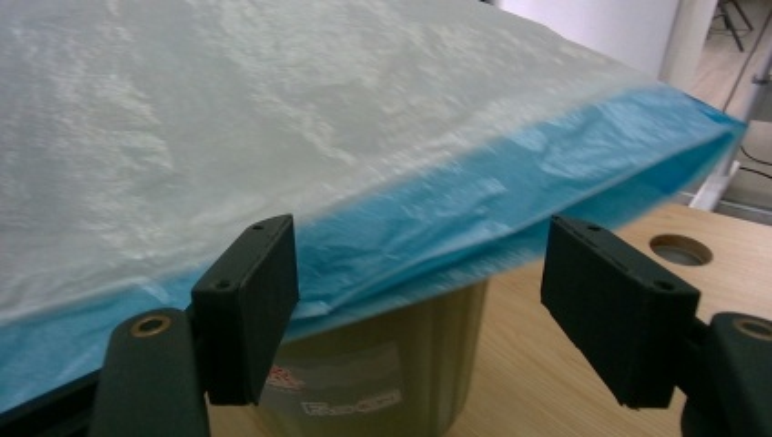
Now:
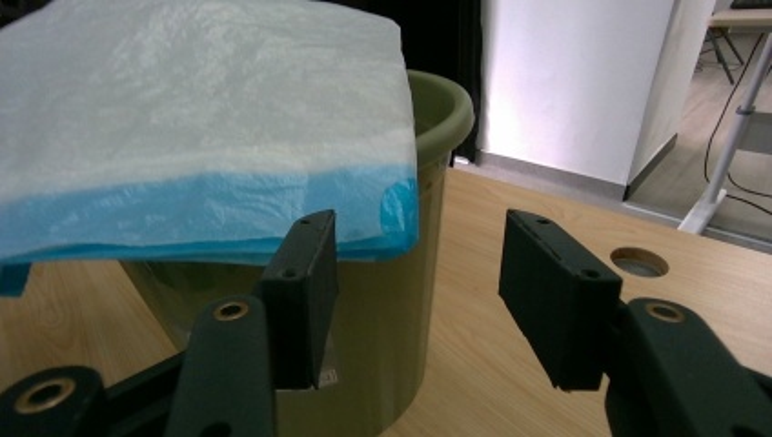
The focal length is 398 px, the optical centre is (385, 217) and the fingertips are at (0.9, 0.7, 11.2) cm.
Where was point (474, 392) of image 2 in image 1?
[526, 396]
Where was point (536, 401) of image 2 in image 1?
[592, 403]
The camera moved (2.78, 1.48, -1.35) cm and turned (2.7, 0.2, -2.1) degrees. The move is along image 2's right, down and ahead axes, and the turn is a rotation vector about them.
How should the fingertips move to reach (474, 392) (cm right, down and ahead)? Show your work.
Same point in image 1: (526, 396)
Lens distortion: small
Corrected for the turn = (526, 396) rotated by (-2.7, -0.2, 2.1) degrees = (521, 424)
Parallax in x = 521 − 474 = 47 px
Pixels from centre = 521 − 385 = 136 px
Depth = (focal length × move right − pixels from centre × move ahead) ÷ parallax = (398 × 2.78 − 136 × (-1.35)) ÷ 47 = (1106.44 − (-183.6)) ÷ 47 = 1290.04 ÷ 47 = 27.4 cm
Right of the camera = (x − centre x) × depth ÷ focal length = (474 − 385) × 27.4 ÷ 398 = 6.1 cm
Down from the camera = (y − centre y) × depth ÷ focal length = (392 − 217) × 27.4 ÷ 398 = 12.0 cm
From the fingertips = (right, down, depth) − fingertips = (6.1, 12.0, 27.4) − (0.9, 0.7, 11.2) = (5.2, 11.3, 16.2) cm
Between the fingers? no
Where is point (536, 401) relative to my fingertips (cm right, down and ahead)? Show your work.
Same point in image 1: (592, 403)
Lens distortion: small
Corrected for the turn = (592, 403) rotated by (-2.7, -0.2, 2.1) degrees = (588, 434)
Parallax in x = 588 − 536 = 52 px
Pixels from centre = 588 − 385 = 203 px
Depth = (focal length × move right − pixels from centre × move ahead) ÷ parallax = (398 × 2.78 − 203 × (-1.35)) ÷ 52 = (1106.44 − (-274.05)) ÷ 52 = 1380.49 ÷ 52 = 26.5 cm
Right of the camera ≈ 10.2 cm
Down from the camera ≈ 12.4 cm
From the fingertips = (right, down, depth) − fingertips = (10.2, 12.4, 26.5) − (0.9, 0.7, 11.2) = (9.3, 11.7, 15.3) cm
Between the fingers? no
